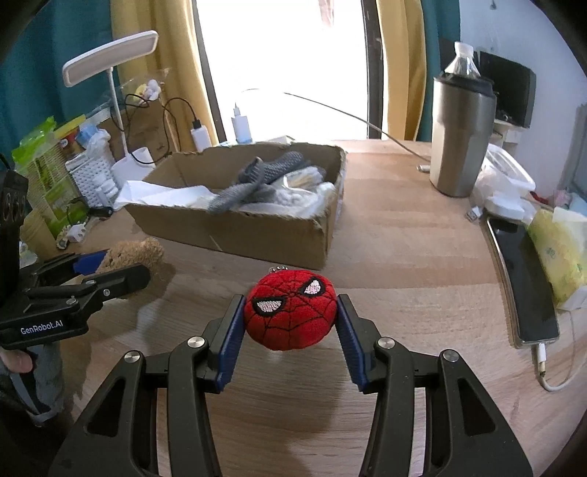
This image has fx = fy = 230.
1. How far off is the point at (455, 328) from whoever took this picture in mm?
Looks like 139 mm.
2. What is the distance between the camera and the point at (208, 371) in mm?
It's 66 mm away.
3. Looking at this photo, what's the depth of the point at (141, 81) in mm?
I'd estimate 341 mm.
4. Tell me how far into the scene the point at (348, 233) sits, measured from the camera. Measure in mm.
Depth: 232 mm.
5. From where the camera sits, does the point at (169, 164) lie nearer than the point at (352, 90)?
Yes
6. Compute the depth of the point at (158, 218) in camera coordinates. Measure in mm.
That's 222 mm.
